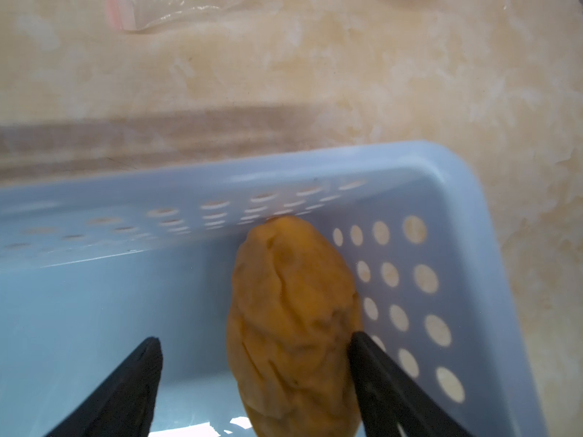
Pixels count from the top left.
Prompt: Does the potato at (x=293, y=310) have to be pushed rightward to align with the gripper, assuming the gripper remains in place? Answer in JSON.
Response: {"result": false}

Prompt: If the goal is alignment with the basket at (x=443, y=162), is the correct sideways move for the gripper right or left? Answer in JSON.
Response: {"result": "right"}

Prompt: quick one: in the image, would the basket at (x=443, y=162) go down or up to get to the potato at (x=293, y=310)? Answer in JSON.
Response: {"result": "down"}

